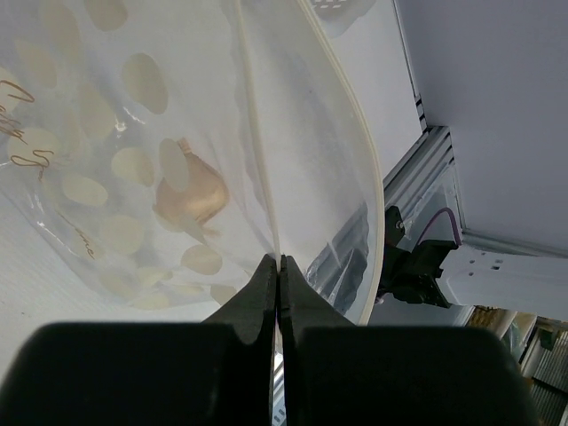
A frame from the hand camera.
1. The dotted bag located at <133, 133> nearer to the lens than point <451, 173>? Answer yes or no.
yes
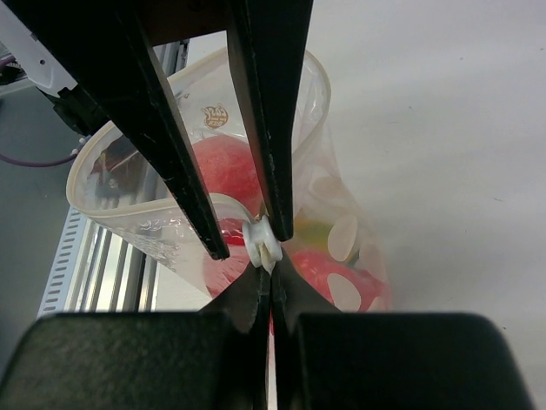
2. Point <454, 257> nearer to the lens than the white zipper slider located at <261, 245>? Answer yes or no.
no
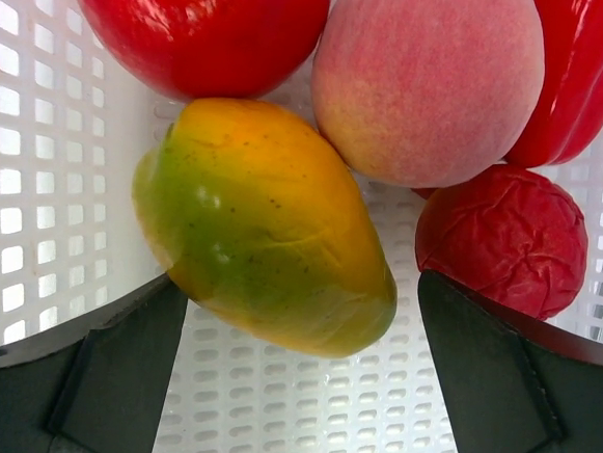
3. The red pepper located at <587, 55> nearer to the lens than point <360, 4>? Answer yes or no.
no
